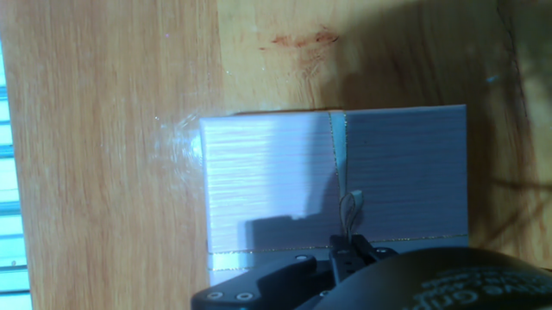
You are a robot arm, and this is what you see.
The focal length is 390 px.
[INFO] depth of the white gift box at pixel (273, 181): 19.1 cm
